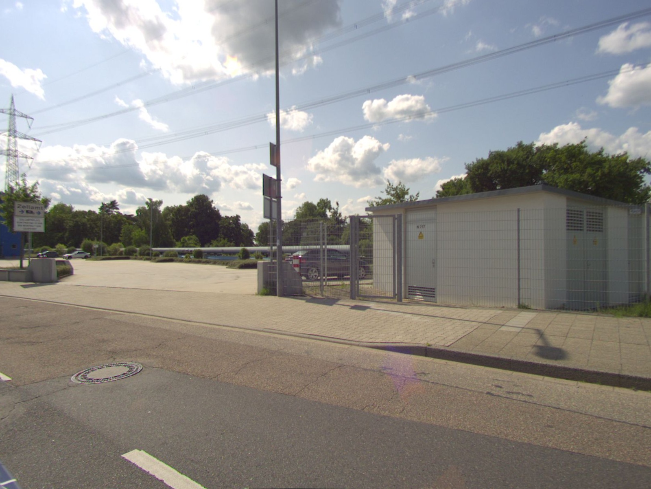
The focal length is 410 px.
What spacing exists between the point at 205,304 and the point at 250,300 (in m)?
1.10

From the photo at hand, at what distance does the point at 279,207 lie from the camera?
10966 millimetres

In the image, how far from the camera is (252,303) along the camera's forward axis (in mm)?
9532

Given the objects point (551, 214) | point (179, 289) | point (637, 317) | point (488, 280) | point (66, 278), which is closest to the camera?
point (637, 317)

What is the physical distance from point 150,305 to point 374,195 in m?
37.3

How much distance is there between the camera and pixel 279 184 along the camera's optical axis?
1098 cm

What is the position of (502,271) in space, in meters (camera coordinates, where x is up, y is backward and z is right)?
(-0.63, -10.17, 4.26)

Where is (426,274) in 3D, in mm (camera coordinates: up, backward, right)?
(-842, -12122, 2938)

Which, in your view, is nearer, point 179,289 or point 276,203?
point 276,203

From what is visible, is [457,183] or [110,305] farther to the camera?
[457,183]

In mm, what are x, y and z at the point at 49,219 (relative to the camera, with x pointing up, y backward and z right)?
(1211, -19742, -14091)

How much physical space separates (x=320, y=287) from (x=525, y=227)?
6233 mm

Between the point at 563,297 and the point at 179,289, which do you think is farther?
the point at 179,289

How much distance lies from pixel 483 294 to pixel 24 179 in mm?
21279

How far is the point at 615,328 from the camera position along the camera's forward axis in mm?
6210

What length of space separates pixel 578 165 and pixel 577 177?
603cm

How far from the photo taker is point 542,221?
9.43 metres

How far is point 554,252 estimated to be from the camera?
8455 millimetres

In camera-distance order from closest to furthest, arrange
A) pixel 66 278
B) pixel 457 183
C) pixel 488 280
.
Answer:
pixel 488 280
pixel 66 278
pixel 457 183

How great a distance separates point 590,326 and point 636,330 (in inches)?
21.1

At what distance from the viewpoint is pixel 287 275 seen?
469 inches

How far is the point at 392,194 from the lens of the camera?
142ft

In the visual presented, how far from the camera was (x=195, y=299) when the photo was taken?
10.5 m
